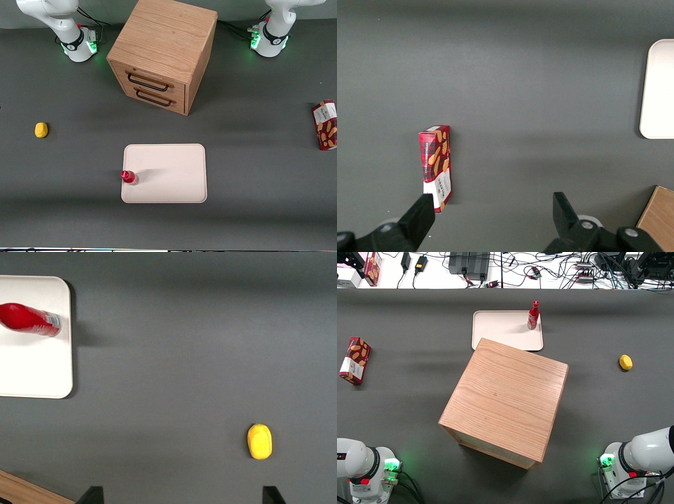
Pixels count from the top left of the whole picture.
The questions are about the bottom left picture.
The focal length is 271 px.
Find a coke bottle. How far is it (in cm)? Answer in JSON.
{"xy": [17, 317], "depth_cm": 46.5}
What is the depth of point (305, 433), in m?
0.609
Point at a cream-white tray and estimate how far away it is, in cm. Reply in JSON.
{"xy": [19, 363], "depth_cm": 60.7}
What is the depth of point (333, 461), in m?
0.616
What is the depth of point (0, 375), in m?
0.613
